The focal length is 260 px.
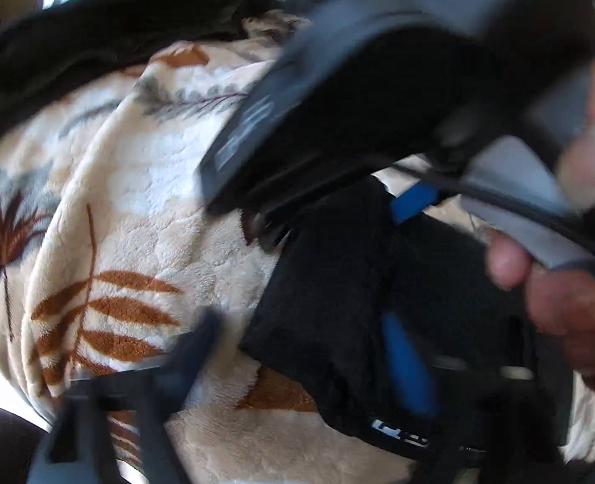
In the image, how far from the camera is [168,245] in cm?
12.3

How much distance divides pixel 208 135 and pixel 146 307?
0.426 feet

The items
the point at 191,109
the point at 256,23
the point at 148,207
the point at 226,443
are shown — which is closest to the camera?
the point at 226,443

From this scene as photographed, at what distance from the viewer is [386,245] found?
5.88 inches

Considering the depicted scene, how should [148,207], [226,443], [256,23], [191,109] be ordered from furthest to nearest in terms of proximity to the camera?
1. [256,23]
2. [191,109]
3. [148,207]
4. [226,443]

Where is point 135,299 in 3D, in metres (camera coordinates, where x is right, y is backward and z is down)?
(-0.078, -0.104, 0.028)

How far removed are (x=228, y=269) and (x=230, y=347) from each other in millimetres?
40

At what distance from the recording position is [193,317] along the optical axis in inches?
4.41

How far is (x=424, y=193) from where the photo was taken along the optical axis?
140mm

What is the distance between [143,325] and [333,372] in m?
0.091

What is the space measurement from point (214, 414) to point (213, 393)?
0.011 m

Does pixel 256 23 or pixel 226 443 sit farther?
pixel 256 23

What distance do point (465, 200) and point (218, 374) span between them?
0.119 metres

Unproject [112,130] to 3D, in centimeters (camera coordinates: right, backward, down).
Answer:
(-13.2, -13.6, -7.9)

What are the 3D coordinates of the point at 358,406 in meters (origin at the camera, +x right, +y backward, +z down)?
(0.028, -0.101, 0.077)

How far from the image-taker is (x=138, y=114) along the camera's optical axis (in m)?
0.164

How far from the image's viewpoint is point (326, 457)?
96 mm

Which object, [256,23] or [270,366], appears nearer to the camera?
[270,366]

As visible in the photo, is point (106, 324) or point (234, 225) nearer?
point (106, 324)

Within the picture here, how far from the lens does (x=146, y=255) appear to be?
0.116 metres

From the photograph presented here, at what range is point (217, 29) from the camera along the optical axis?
309mm

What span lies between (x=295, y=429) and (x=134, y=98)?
0.853 ft

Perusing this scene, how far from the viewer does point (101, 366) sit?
0.278 ft
